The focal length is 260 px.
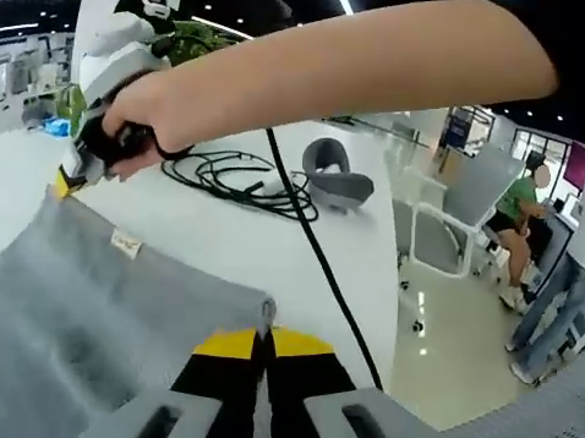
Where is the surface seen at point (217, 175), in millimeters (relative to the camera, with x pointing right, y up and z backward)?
(-142, 82, -473)

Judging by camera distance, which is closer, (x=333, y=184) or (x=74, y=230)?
(x=74, y=230)

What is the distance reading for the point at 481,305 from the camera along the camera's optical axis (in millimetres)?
1574

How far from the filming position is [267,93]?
11.4 cm

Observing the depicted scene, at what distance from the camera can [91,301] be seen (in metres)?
0.168

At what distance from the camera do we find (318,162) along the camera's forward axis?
1.768ft

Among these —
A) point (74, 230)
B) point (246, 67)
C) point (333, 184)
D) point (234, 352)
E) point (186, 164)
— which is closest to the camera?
point (234, 352)

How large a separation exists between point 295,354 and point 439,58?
13.9 centimetres

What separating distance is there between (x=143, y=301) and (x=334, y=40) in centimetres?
22.9

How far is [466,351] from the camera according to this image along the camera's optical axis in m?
1.161

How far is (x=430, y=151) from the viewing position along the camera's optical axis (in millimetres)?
4854

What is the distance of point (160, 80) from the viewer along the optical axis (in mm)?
122

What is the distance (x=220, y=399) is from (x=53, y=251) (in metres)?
0.269

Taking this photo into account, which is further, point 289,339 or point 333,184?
point 333,184

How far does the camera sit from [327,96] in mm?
113

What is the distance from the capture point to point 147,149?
0.638 feet

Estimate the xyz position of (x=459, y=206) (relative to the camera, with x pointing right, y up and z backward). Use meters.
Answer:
(0.816, 0.056, -1.074)

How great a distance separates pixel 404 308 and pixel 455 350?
447 millimetres

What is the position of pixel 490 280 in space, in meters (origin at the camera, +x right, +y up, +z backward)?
(1.897, -0.596, -1.892)

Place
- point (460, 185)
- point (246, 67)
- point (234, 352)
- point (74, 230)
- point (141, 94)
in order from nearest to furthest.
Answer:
point (234, 352) → point (246, 67) → point (141, 94) → point (74, 230) → point (460, 185)

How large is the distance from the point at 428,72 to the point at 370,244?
325 millimetres

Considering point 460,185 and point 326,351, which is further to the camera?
point 460,185

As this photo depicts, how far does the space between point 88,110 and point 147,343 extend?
0.190 meters
